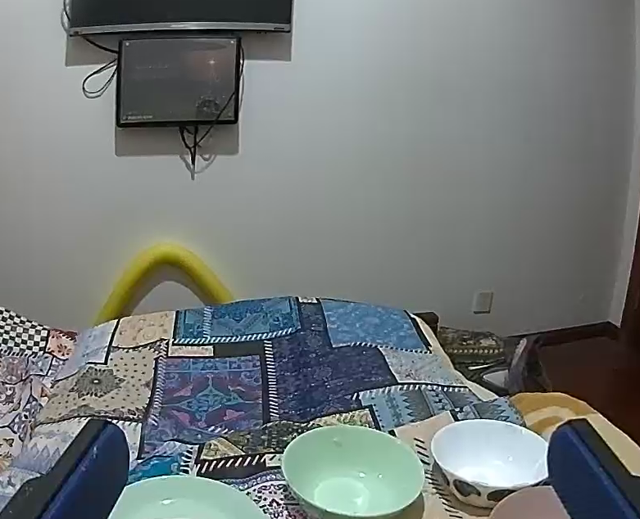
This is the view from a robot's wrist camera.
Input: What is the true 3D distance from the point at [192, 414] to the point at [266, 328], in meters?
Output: 0.27
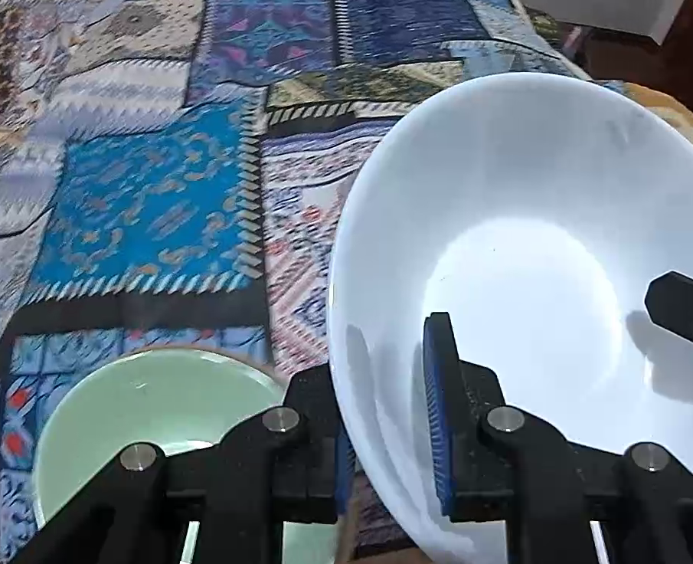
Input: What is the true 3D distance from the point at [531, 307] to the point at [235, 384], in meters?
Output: 0.14
